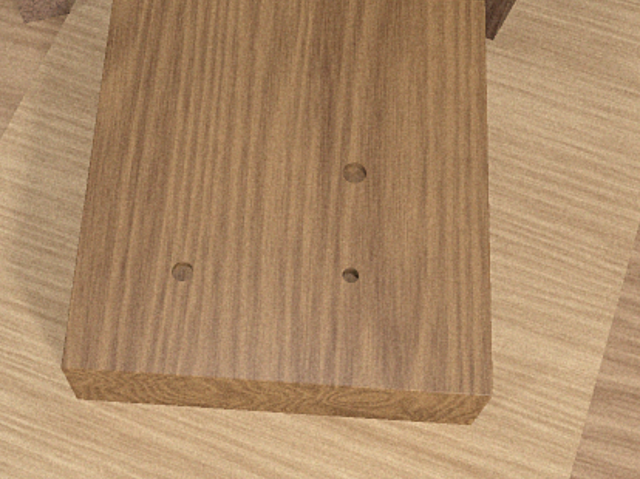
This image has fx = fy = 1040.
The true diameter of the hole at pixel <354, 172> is 1.1 centimetres.
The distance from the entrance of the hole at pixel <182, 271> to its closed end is 0.4 centimetres.
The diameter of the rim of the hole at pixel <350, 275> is 0.7 centimetres.
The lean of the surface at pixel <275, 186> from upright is 90°.
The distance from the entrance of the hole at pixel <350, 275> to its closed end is 0.6 centimetres.
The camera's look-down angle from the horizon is 64°.
